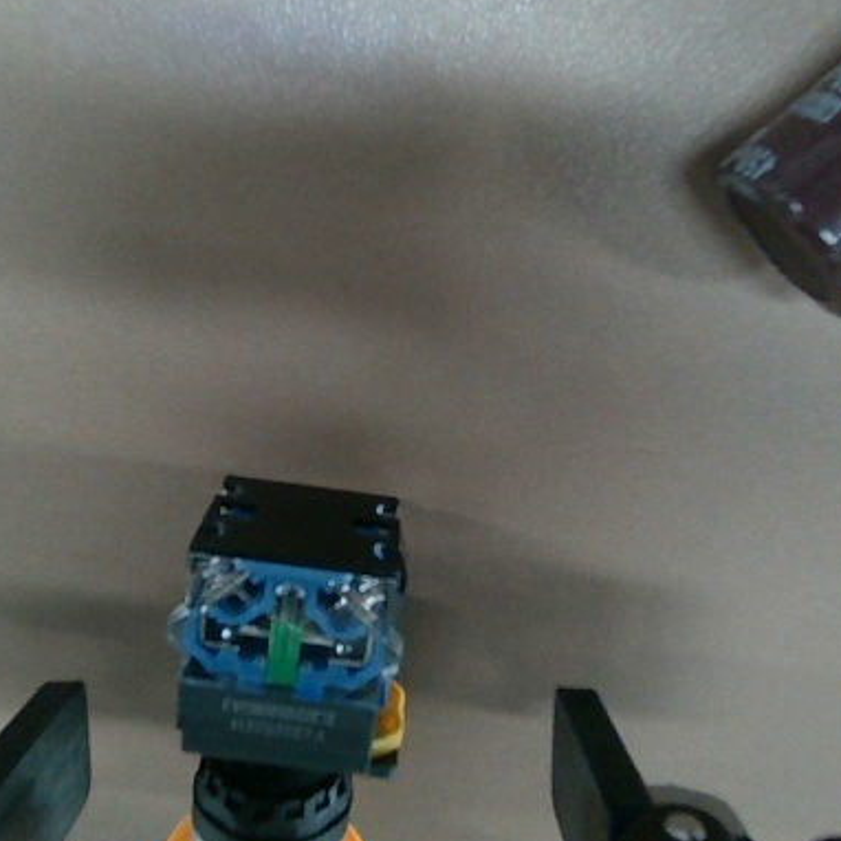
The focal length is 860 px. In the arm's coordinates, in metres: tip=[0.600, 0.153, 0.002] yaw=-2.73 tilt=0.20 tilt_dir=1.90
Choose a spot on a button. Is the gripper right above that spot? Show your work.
Button: pixel (285, 736)
Going straight down, the gripper lands at: (328, 712)
Error right in the picture ≈ -0.004 m
Error up in the picture ≈ 0.013 m (measured in the arm's xy plane; from this camera angle, the point appears below the landing spot)
Picture right, in the arm's axes = (cos(yaw), sin(yaw)) = (cos(-2.73), sin(-2.73)) = (-0.916, -0.400)
Picture up, in the arm's axes = (-sin(yaw), cos(yaw)) = (0.400, -0.916)
Move = error right × picture right + error up × picture up = -0.004 × (-0.916, -0.400) + 0.013 × (0.400, -0.916) = (0.009, -0.010) m
Target = tip + move = (0.600, 0.153) + (0.009, -0.010) = (0.609, 0.143) m
Distance to move = √(0.009² + (-0.010)²) = 0.013 m
Lined up (within 0.02 m)? 0.013 < 0.02, so yes
